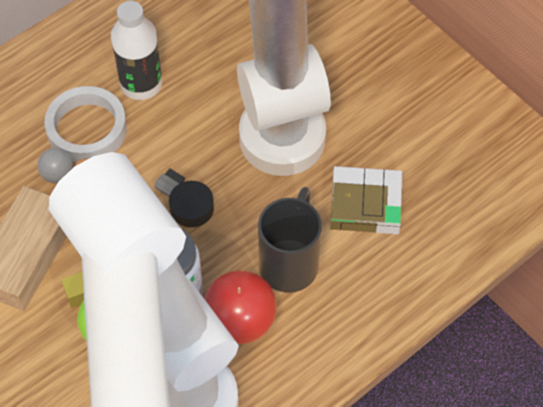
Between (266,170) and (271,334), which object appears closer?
(271,334)

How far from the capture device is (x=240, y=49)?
1.59 meters

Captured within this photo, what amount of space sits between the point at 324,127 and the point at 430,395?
768 millimetres

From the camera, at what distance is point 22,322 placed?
139.5cm

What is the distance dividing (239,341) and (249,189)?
217mm

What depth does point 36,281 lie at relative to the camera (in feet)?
4.60

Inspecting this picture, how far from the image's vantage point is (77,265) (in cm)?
143.1

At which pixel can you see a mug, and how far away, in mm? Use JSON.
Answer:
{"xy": [289, 234], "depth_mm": 1431}

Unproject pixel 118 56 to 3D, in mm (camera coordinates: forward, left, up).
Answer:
(1481, 185, 178)

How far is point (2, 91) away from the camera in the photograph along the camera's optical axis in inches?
61.17

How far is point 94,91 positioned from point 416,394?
0.87m

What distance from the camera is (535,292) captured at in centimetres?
203.9

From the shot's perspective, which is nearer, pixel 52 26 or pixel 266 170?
pixel 266 170

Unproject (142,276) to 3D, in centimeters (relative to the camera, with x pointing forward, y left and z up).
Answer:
(90.5, 9.5, -5.4)

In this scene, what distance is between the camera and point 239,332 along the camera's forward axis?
4.368ft

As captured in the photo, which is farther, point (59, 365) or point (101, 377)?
point (59, 365)

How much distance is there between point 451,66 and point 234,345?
57.5 centimetres

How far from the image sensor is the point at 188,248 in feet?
4.31

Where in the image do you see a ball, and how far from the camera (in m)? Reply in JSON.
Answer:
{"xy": [54, 164], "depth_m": 1.452}
